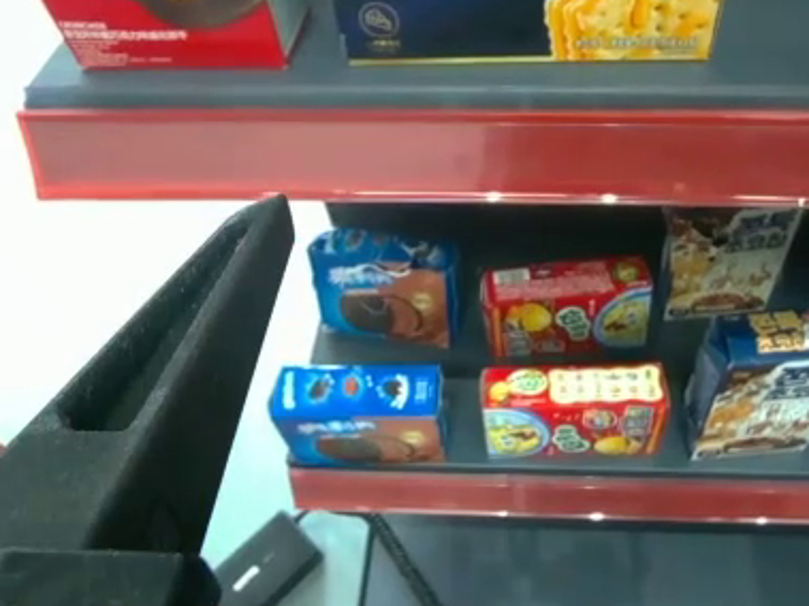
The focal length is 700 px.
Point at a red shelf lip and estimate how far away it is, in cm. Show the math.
Location: (406, 154)
Edges: (604, 202), (605, 112)
Span in pixels = sqrt((605 - 604)^2 + (202 - 112)^2) = 90 px
True span: about 3.8 cm
Distance = focal length * true span / span in pixels = 700 * 3.8 / 90 = 29.6 cm
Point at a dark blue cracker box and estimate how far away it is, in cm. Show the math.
Location: (353, 410)
Edges: (272, 415), (440, 415)
Span in pixels = 440 - 272 = 168 px
True span: about 12.5 cm
Distance = focal length * true span / span in pixels = 700 * 12.5 / 168 = 52.1 cm
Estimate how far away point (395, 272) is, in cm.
58.5
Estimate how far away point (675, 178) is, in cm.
28.7
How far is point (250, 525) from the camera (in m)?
0.972
